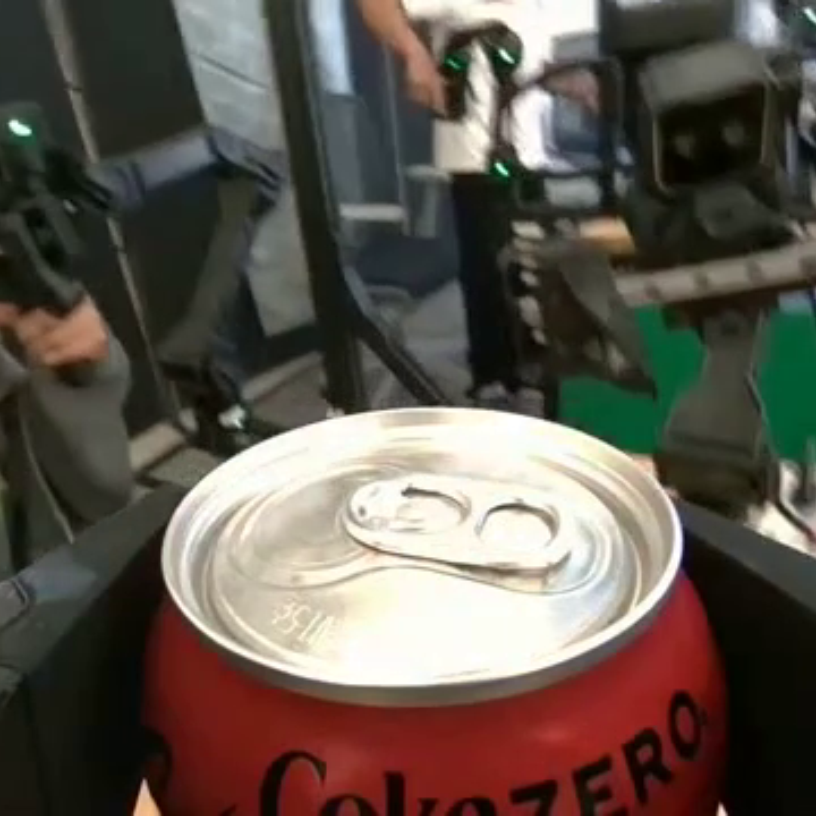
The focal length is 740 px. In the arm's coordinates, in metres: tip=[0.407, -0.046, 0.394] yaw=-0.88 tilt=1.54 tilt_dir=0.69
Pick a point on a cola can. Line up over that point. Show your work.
Cola can: at (431, 649)
Spot straight below the gripper: (429, 526)
Error right in the image ≈ -0.003 m
Error up in the image ≈ -0.039 m
Image right, in the arm's axes = (cos(yaw), sin(yaw)) = (cos(-0.88), sin(-0.88)) = (0.637, -0.771)
Image up, in the arm's axes = (-sin(yaw), cos(yaw)) = (0.771, 0.637)
Move = error right × image right + error up × image up = -0.003 × (0.637, -0.771) + (-0.039) × (0.771, 0.637) = (-0.032, -0.023) m
Goal = tip + move = (0.407, -0.046) + (-0.032, -0.023) = (0.375, -0.069) m
Distance to move = √((-0.032)² + (-0.023)²) = 0.039 m
Lined up to begin with (within 0.02 m)? 0.039 ≥ 0.02, so no
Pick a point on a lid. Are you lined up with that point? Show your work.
Lid: at (420, 556)
Spot straight below the gripper: (429, 526)
Error right in the image ≈ -0.002 m
Error up in the image ≈ -0.028 m
Image right, in the arm's axes = (cos(yaw), sin(yaw)) = (cos(-0.88), sin(-0.88)) = (0.637, -0.771)
Image up, in the arm's axes = (-sin(yaw), cos(yaw)) = (0.771, 0.637)
Move = error right × image right + error up × image up = -0.002 × (0.637, -0.771) + (-0.028) × (0.771, 0.637) = (-0.023, -0.016) m
Goal = tip + move = (0.407, -0.046) + (-0.023, -0.016) = (0.384, -0.062) m
Distance to move = √((-0.023)² + (-0.016)²) = 0.028 m
Lined up (within 0.02 m)? 0.028 ≥ 0.02, so no
